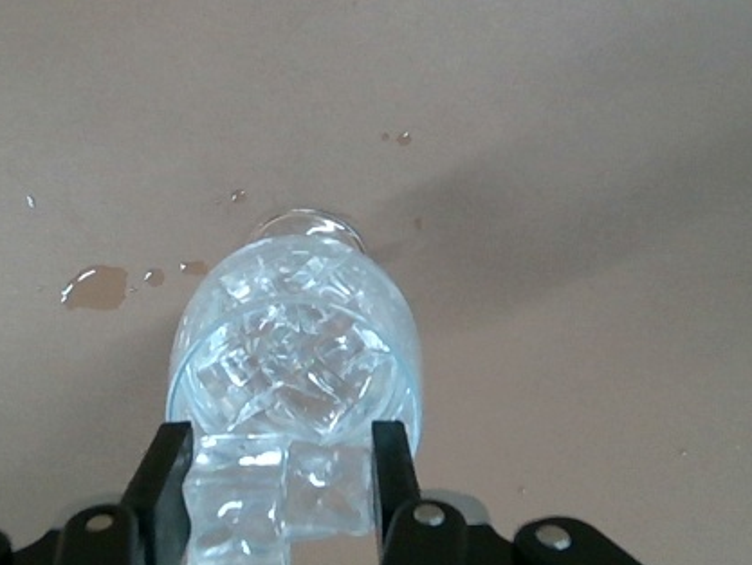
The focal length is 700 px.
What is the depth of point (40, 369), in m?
0.375
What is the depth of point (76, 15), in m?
0.357
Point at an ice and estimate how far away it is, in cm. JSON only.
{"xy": [329, 479], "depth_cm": 16.4}
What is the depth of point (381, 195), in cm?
36.6
